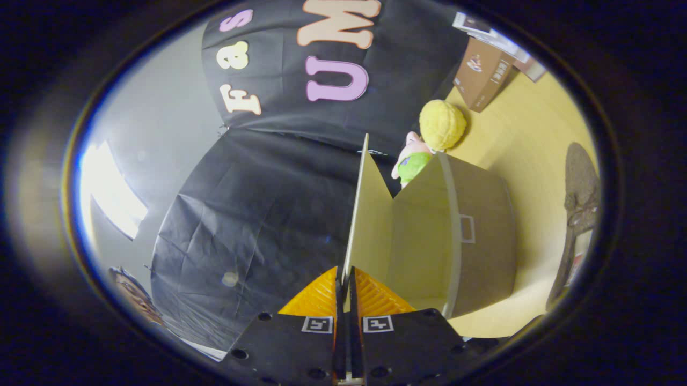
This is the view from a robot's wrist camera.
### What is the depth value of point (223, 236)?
72 centimeters, roughly.

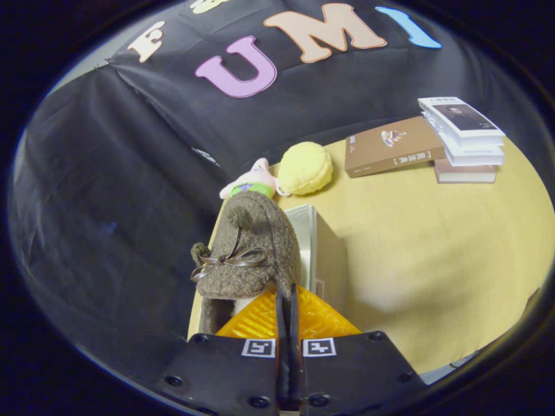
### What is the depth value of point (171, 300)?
56 centimeters, roughly.

